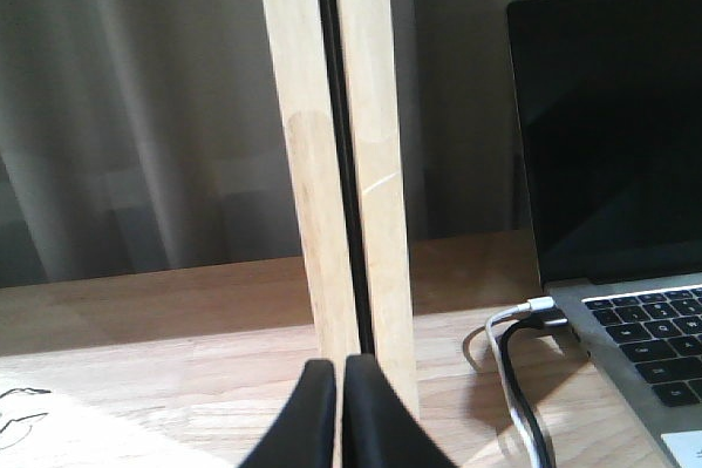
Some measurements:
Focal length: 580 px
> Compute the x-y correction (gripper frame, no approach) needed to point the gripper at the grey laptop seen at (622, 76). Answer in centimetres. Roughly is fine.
It's 21 cm right and 3 cm up in the gripper's frame.
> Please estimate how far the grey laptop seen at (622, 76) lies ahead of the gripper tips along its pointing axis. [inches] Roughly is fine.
The grey laptop seen at (622, 76): 14 in.
